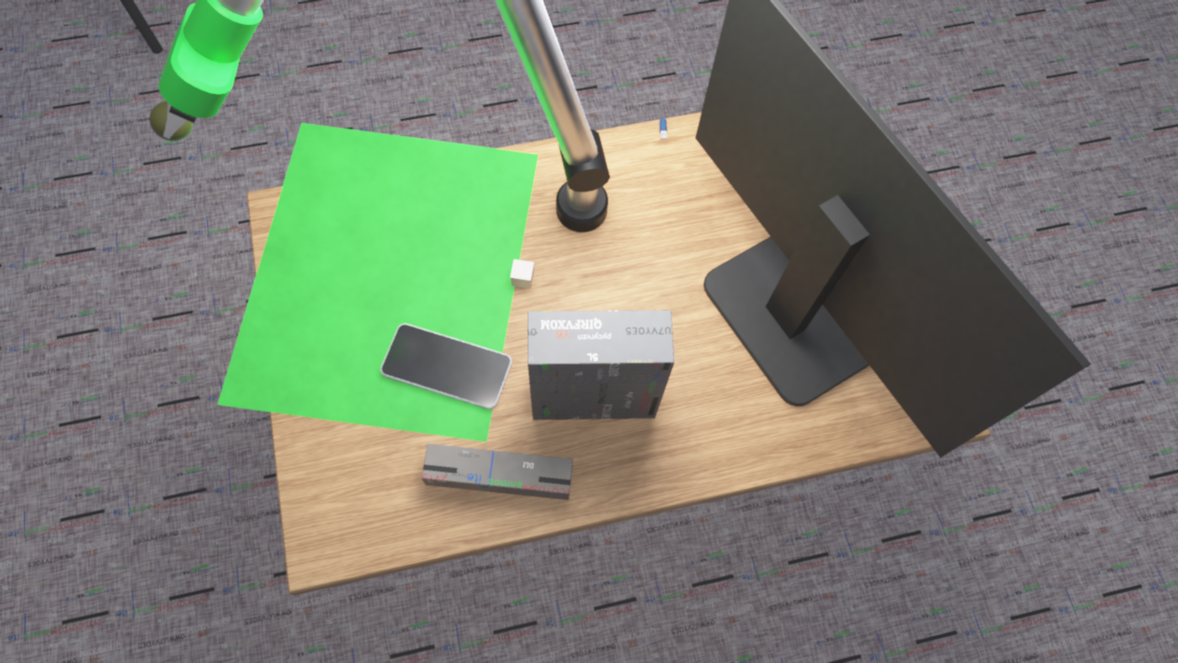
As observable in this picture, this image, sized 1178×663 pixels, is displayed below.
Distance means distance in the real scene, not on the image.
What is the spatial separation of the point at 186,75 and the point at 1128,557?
2.091 meters

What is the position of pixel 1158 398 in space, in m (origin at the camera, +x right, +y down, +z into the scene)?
(1.344, 0.158, 2.155)

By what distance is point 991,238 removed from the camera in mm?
2300

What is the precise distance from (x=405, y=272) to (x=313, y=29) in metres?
1.532

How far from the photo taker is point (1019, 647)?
1.936m

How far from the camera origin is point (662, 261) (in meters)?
1.246

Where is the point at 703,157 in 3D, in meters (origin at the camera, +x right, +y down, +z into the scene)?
(0.165, -0.249, 1.310)

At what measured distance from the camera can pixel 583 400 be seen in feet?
3.563

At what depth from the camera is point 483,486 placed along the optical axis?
1096 millimetres

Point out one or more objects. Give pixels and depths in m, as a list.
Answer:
- monitor [860,247]: 0.980 m
- box [598,363]: 0.966 m

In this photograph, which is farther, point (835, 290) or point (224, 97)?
point (835, 290)

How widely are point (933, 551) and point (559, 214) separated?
50.28 inches

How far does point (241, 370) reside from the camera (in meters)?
1.169

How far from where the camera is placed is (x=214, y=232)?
2239 millimetres

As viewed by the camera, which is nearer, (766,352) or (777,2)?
(777,2)

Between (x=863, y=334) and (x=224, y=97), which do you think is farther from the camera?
(x=863, y=334)

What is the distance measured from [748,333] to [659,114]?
1.339m

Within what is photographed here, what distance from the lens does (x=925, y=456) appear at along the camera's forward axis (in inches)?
82.09
